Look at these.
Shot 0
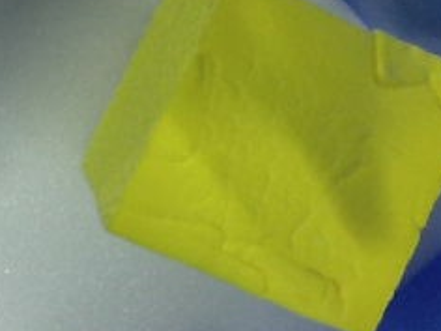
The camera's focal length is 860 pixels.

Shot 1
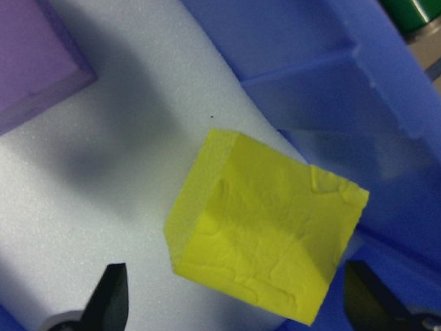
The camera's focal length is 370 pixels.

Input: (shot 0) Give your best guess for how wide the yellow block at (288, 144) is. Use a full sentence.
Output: The span of the yellow block at (288, 144) from edge to edge is 7.9 centimeters.
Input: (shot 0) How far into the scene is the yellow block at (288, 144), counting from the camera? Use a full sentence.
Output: The image puts the yellow block at (288, 144) at a depth of 17.2 centimeters.
